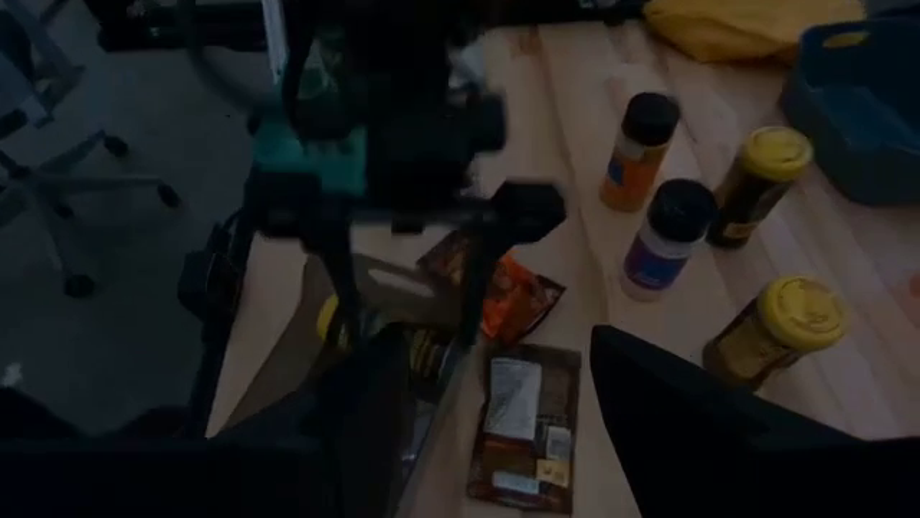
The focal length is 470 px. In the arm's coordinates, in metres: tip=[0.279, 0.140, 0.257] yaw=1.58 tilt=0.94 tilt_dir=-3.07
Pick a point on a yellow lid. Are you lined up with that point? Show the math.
Yellow lid: pixel (799, 307)
Going straight down, the gripper lands at: (511, 490)
Offset right in the picture ~ 0.186 m
Offset up in the picture ~ 0.092 m
Picture right, in the arm's axes = (cos(yaw), sin(yaw)) = (cos(1.58), sin(1.58)) = (-0.009, 1.000)
Picture up, in the arm's axes = (-sin(yaw), cos(yaw)) = (-1.000, -0.009)
Move = offset right * picture right + offset up * picture up = 0.186 * (-0.009, 1.000) + 0.092 * (-1.000, -0.009) = (-0.094, 0.185) m
Goal = tip + move = (0.279, 0.140) + (-0.094, 0.185) = (0.185, 0.325) m
Distance to move = sqrt((-0.094)**2 + 0.185**2) = 0.208 m
Lined up (within 0.02 m)? 0.208 >= 0.02, so no
